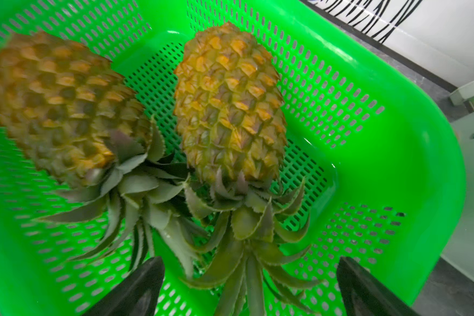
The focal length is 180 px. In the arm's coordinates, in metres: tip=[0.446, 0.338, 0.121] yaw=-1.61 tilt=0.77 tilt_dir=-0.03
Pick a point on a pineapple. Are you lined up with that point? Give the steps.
Pineapple: at (231, 127)
Going straight down, the gripper lands at: (252, 257)
Offset right in the image ≈ -0.014 m
Offset up in the image ≈ 0.078 m
Image right, in the arm's axes = (cos(yaw), sin(yaw)) = (cos(-1.61), sin(-1.61)) = (-0.039, -0.999)
Image up, in the arm's axes = (-sin(yaw), cos(yaw)) = (0.999, -0.039)
Move = offset right · image right + offset up · image up = -0.014 · (-0.039, -0.999) + 0.078 · (0.999, -0.039) = (0.078, 0.011) m
Target = tip + move = (0.446, 0.338) + (0.078, 0.011) = (0.524, 0.349) m
Distance to move = √(0.078² + 0.011²) = 0.079 m
Lined up (within 0.02 m)? 0.079 ≥ 0.02, so no
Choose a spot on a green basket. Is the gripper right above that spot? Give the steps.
Green basket: at (374, 152)
Going straight down, the gripper lands at: (252, 257)
Offset right in the image ≈ 0.111 m
Offset up in the image ≈ 0.077 m
Image right, in the arm's axes = (cos(yaw), sin(yaw)) = (cos(-1.61), sin(-1.61)) = (-0.039, -0.999)
Image up, in the arm's axes = (-sin(yaw), cos(yaw)) = (0.999, -0.039)
Move = offset right · image right + offset up · image up = 0.111 · (-0.039, -0.999) + 0.077 · (0.999, -0.039) = (0.073, -0.114) m
Target = tip + move = (0.446, 0.338) + (0.073, -0.114) = (0.519, 0.224) m
Distance to move = √(0.073² + (-0.114)²) = 0.135 m
Lined up (within 0.02 m)? 0.135 ≥ 0.02, so no
